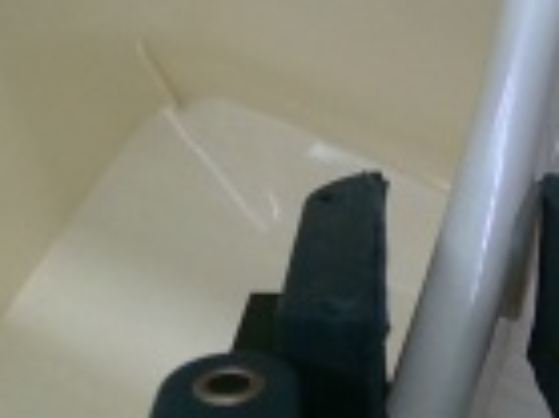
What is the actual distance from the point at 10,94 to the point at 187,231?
6.6cm

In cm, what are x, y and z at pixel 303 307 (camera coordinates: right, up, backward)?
(0.2, -0.9, -7.8)

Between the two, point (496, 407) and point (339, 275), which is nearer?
point (339, 275)

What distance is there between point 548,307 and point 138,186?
8.36 inches

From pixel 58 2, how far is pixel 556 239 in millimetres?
192

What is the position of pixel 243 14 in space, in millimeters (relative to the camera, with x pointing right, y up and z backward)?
(-9, 54, -245)

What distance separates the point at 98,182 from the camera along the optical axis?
294mm

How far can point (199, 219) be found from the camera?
282 millimetres

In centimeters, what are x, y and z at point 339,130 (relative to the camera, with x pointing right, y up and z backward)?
(2.0, 2.5, -27.5)

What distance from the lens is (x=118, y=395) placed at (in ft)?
0.868

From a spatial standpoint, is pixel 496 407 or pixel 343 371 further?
pixel 496 407

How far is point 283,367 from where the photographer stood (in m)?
0.075

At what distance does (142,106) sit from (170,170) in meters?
0.023

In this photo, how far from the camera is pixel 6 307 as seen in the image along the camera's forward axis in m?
0.282

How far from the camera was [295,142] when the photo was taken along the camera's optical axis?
28.4cm

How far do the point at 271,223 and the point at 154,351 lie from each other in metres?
0.052

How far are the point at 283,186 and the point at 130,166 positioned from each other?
52 mm

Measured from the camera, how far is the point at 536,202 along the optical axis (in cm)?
9.9

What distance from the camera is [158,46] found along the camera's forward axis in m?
0.273

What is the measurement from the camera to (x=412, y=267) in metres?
0.263
